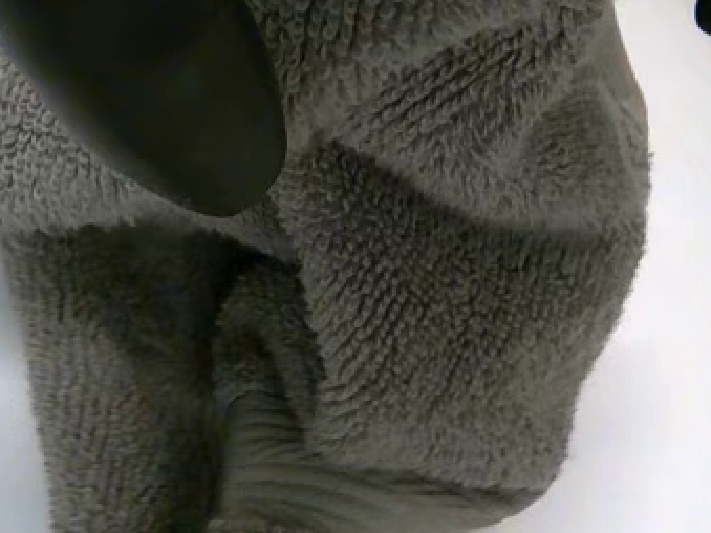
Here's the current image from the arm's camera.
What's the spatial distance between the spot at (590, 521) and the spot at (630, 395)?
(a) 66mm (b) 43mm (c) 28mm (d) 100mm
a

What's the distance from my viewpoint to the spot at (670, 504)?
(a) 333mm (b) 135mm (c) 212mm
a

Estimate the distance between the camera and the spot at (590, 521).
(a) 164mm (b) 86mm (c) 313mm (d) 598mm
c

